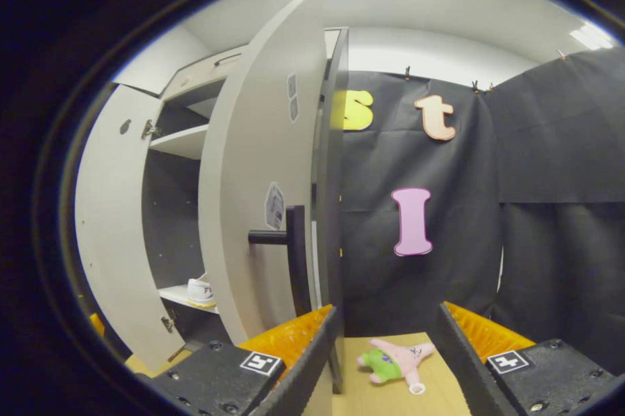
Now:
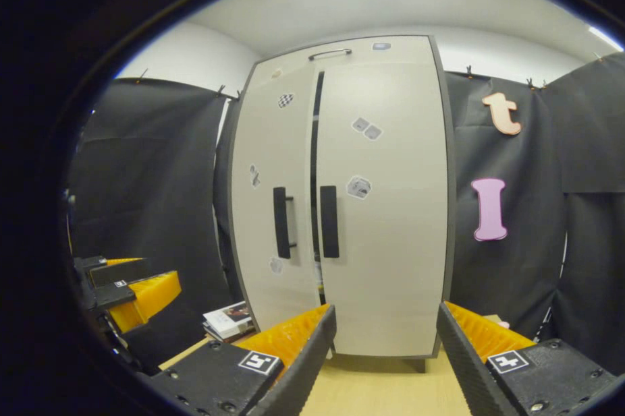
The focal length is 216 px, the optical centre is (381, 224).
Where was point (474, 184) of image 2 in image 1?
[395, 194]
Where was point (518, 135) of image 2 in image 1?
[450, 141]
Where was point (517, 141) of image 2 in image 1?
[449, 148]
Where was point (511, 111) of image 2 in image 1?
[446, 115]
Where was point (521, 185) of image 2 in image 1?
[451, 195]
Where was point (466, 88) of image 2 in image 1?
[399, 90]
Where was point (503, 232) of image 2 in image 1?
[427, 247]
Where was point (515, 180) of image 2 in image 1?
[443, 190]
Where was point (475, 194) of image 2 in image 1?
[396, 205]
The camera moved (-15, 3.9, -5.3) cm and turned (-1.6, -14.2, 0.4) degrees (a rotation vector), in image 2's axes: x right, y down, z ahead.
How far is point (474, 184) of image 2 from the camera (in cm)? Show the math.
Match in image 1: (395, 194)
Lens distortion: too large to triangulate
Estimated depth: about 90.9 cm
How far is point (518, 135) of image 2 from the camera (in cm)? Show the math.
Match in image 1: (450, 141)
Lens distortion: too large to triangulate
Estimated depth: about 81.9 cm
